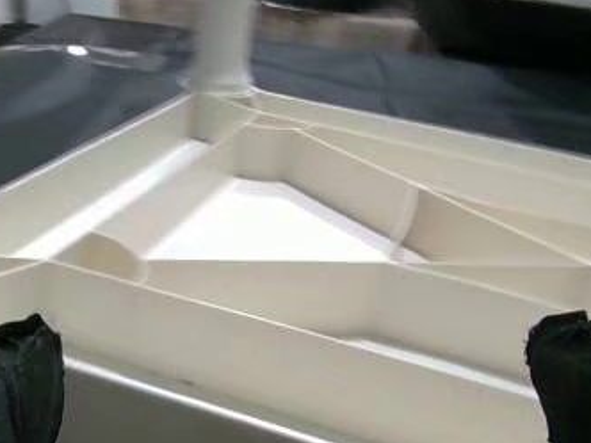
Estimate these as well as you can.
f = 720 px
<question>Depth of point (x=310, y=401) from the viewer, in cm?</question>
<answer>21.5 cm.</answer>
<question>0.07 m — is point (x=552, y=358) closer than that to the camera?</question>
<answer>No.</answer>
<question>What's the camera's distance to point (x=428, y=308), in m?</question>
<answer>0.271 m.</answer>
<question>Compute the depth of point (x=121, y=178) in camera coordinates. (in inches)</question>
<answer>15.0 in.</answer>
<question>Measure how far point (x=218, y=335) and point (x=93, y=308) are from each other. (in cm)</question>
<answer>4.2 cm.</answer>
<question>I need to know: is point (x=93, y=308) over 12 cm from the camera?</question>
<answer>Yes.</answer>
